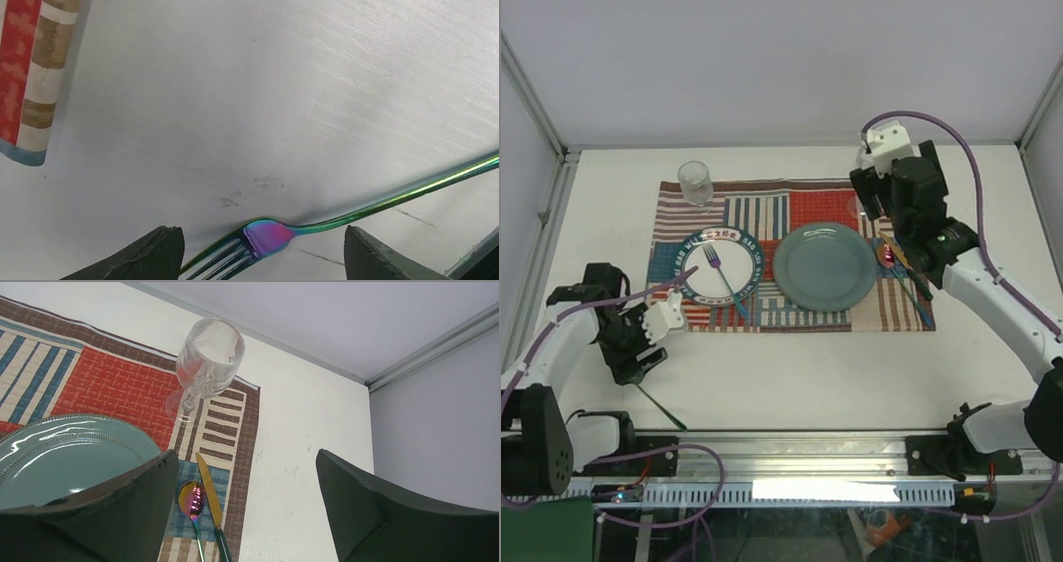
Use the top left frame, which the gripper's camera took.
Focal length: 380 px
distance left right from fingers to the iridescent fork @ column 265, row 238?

0.2 cm right

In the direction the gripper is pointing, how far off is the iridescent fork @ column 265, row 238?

approximately 1.2 cm

